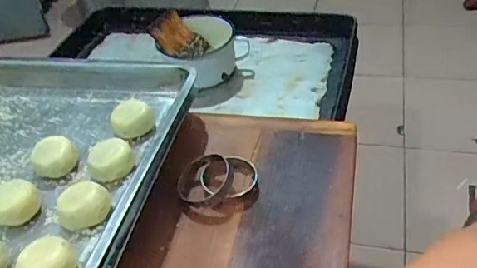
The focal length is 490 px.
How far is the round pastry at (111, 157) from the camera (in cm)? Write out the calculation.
Edge pixels: (86, 160), (135, 160)
Physical size ≈ 5.7 cm
Size in the image = 135 - 86 = 49 px
Distance = focal length * physical size / size in the image = 490 * 5.7 / 49 = 57.0 cm
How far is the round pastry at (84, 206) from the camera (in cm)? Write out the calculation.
Edge pixels: (56, 205), (111, 205)
Physical size ≈ 5.8 cm
Size in the image = 111 - 56 = 55 px
Distance = focal length * physical size / size in the image = 490 * 5.8 / 55 = 51.7 cm
